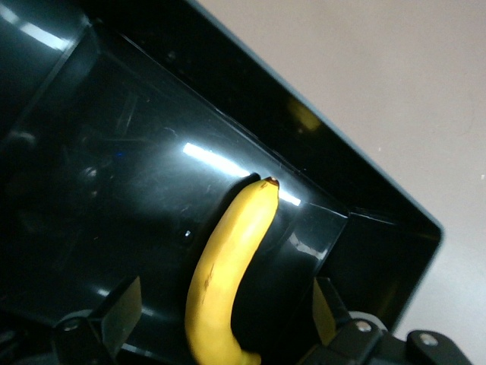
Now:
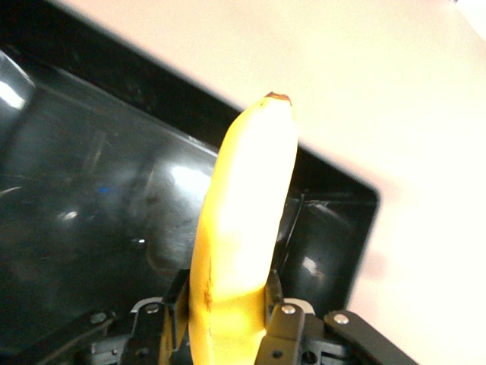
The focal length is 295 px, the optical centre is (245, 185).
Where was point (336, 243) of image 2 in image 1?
[386, 273]
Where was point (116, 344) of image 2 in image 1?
on the gripper
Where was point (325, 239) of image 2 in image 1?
[373, 266]
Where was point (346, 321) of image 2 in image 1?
on the gripper
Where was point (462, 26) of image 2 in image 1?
out of view
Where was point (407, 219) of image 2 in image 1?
[446, 252]
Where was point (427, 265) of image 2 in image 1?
[456, 301]
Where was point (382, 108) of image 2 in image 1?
[445, 135]
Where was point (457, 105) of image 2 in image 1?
out of view
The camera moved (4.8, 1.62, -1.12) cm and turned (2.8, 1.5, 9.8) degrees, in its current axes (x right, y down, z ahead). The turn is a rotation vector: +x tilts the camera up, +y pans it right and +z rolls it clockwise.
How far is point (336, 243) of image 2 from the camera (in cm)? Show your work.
Same point in image 1: (386, 273)
Lens distortion: small
Without the rotation = (386, 273) rotated by (-2.8, -1.5, -9.8) degrees = (393, 263)
Shift in x = 393 − 336 = 57 px
Pixels from centre = 393 − 245 = 148 px
Depth = (focal length × move right − pixels from centre × move ahead) ÷ shift = (295 × 4.8 − 148 × (-1.12)) ÷ 57 = (1416 − (-165.76)) ÷ 57 = 1581.76 ÷ 57 = 27.8 cm
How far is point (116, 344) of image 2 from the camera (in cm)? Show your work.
Same point in image 1: it moves with the camera, so can't triangulate
Depth ≈ 10.5 cm
